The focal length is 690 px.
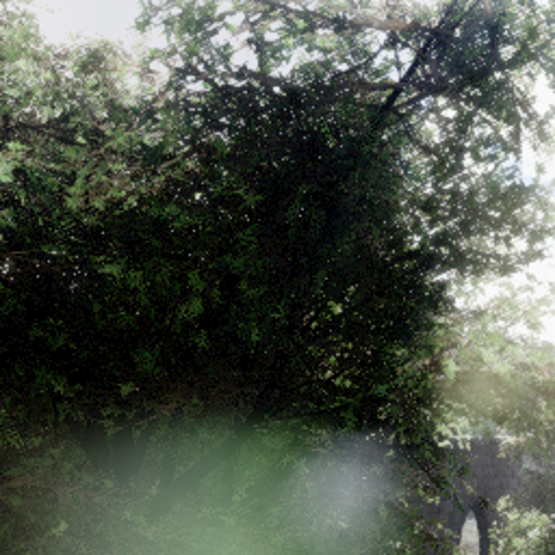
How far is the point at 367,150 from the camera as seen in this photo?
2.08 m

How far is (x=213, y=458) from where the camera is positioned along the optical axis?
340cm

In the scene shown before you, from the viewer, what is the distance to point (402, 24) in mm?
2002

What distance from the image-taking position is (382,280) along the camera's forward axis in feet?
8.99

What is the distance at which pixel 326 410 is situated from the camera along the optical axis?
315cm

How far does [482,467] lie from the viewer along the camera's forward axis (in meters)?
23.9

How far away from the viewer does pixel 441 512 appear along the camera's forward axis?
20403 millimetres

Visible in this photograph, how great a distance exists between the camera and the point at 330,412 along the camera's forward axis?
3.14 meters

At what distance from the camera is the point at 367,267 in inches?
104
